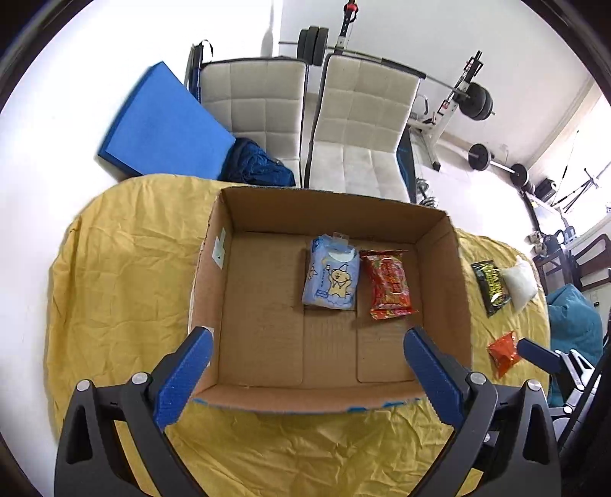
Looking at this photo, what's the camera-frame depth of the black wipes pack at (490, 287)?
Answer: That's 37.2cm.
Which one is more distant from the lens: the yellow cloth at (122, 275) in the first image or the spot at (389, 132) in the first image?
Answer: The spot at (389, 132) in the first image lies farther out.
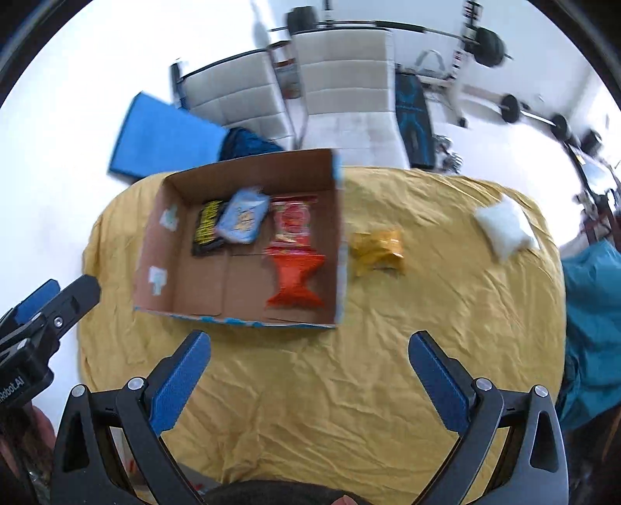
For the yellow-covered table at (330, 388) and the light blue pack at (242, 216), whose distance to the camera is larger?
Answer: the light blue pack
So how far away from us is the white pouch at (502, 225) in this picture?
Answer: 28.9cm.
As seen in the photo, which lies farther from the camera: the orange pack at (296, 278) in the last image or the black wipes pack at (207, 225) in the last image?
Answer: The black wipes pack is further.
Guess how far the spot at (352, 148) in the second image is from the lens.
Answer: Roughly 79.6cm from the viewpoint.
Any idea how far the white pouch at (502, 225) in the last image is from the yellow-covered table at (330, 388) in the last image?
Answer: Just about 37.0cm.
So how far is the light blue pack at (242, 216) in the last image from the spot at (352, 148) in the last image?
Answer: ~59.8cm
